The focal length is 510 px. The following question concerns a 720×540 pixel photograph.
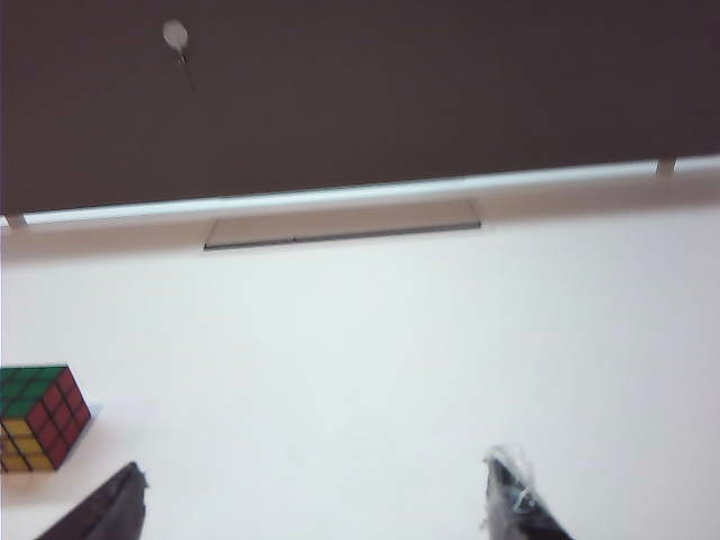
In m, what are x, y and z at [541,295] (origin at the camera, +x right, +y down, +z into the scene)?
(0.183, 0.028, 0.537)

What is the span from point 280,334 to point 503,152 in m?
0.44

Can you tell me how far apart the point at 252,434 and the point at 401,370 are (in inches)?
5.37

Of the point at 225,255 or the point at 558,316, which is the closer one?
the point at 558,316

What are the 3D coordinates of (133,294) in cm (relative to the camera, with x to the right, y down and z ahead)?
(-27.1, 3.0, 59.8)

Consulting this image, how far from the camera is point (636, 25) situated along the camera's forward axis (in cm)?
66.6

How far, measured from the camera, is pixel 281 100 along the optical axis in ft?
2.29

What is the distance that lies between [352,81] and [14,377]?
51.1 centimetres

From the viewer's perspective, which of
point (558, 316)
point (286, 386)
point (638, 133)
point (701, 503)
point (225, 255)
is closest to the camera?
point (701, 503)

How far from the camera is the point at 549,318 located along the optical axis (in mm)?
502

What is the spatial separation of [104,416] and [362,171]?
0.47 meters

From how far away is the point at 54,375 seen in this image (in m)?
0.39

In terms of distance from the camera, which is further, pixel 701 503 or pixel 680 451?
pixel 680 451

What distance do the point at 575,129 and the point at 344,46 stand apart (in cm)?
34.8

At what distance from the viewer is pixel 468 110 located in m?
0.72

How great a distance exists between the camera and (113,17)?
2.090ft

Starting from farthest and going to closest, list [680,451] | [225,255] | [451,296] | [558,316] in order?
1. [225,255]
2. [451,296]
3. [558,316]
4. [680,451]

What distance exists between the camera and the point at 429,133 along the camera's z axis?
0.73 m

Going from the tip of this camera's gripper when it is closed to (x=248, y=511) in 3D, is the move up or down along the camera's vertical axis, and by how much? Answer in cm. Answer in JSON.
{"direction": "down", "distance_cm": 12.6}

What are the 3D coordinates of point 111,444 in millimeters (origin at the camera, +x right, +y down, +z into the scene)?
(-201, 139, 405)

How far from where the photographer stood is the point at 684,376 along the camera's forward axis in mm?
423

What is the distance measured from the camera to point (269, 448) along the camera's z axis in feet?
1.28

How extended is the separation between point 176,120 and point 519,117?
1.567ft

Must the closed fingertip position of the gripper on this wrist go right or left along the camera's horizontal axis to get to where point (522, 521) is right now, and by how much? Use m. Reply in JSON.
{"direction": "right", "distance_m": 0.034}

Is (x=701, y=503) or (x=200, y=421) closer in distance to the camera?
(x=701, y=503)

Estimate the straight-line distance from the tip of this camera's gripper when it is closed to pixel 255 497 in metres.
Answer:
0.29

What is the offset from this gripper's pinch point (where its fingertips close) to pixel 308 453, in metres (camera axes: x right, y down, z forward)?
(-0.034, 0.102, 0.288)
